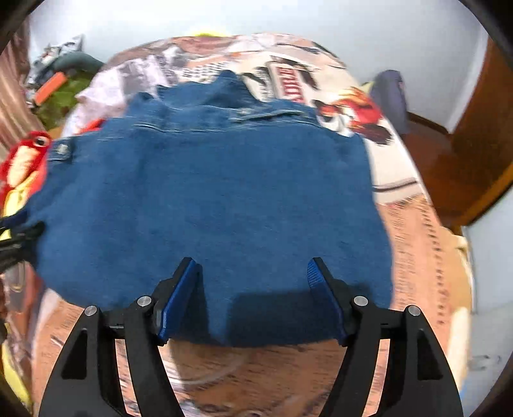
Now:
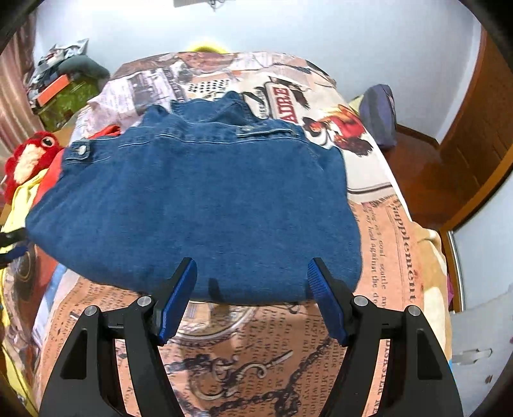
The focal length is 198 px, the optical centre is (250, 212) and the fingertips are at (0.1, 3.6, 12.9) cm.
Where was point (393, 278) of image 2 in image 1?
[423, 299]
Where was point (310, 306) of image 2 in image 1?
[323, 341]
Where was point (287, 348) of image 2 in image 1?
[291, 391]
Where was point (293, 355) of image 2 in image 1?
[298, 399]
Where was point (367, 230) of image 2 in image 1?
[394, 239]
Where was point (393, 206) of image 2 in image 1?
[421, 207]
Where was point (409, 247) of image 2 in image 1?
[440, 261]
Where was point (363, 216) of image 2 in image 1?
[388, 220]
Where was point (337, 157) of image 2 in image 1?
[358, 146]
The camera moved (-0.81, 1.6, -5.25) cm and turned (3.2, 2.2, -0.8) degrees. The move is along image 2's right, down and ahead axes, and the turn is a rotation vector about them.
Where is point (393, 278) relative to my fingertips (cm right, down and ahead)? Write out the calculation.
Same point in image 1: (423, 299)
Lens distortion: too large to triangulate
Estimated depth ≈ 16.9 cm
Right of the camera ≈ 16.0 cm
Down from the camera ≈ 7.4 cm
From the fingertips = (right, down, depth) - fingertips = (16.0, 7.4, 16.9) - (0.1, 3.6, 12.9) = (15.9, 3.8, 4.0) cm
Between the fingers? no
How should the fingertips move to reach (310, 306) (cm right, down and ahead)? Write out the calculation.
Same point in image 1: (323, 341)
Lens distortion: too large to triangulate
Estimated depth ≈ 17.3 cm
Right of the camera ≈ 6.0 cm
Down from the camera ≈ 9.3 cm
From the fingertips = (right, down, depth) - fingertips = (6.0, 9.3, 17.3) - (0.1, 3.6, 12.9) = (5.9, 5.7, 4.4) cm
Between the fingers? no
